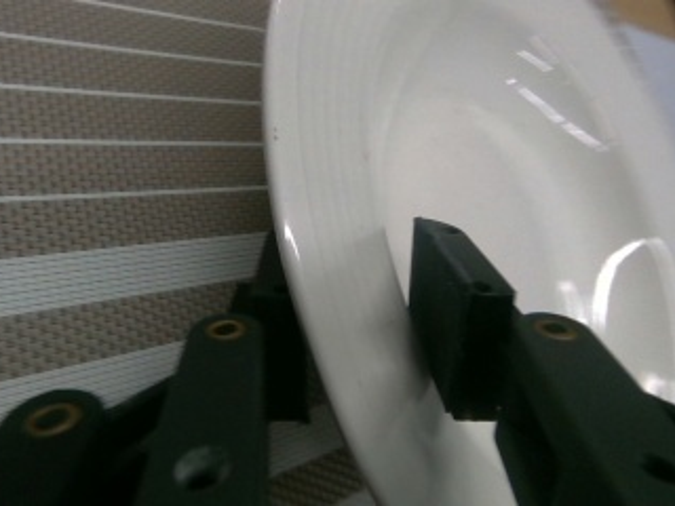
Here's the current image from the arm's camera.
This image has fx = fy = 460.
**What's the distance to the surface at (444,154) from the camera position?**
15.9 centimetres.

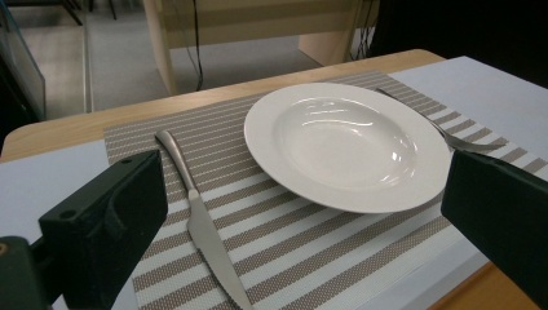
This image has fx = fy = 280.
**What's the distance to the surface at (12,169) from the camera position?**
27.4 centimetres.

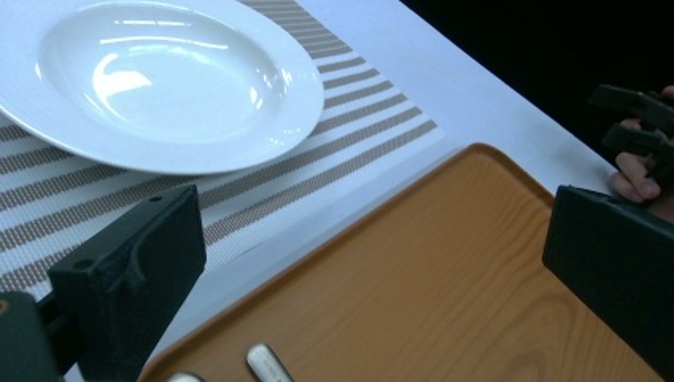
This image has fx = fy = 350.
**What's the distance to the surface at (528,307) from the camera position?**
25.3 centimetres.

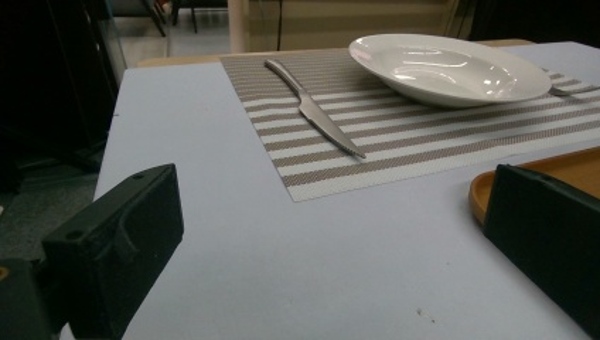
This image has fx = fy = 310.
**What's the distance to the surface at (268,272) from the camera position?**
15.8 centimetres.

